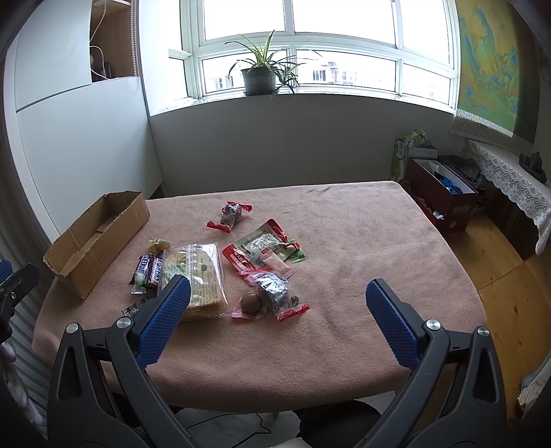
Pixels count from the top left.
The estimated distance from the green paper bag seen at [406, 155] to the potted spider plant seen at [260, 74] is 69.7 cm.
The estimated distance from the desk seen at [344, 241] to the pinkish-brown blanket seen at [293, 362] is 20.7 cm.
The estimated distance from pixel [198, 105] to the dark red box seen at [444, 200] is 100.8 cm.
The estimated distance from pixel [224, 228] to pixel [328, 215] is 19.1 cm.
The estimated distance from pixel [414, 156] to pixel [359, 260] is 74.9 cm.
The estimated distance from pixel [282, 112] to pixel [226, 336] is 79.7 cm.
